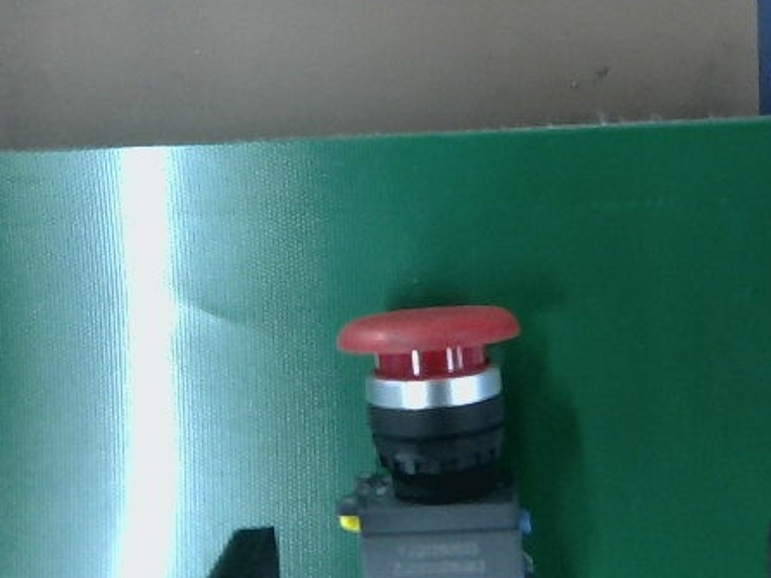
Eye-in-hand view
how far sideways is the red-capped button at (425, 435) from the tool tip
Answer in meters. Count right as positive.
-0.019

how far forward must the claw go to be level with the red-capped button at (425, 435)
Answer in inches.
0.6

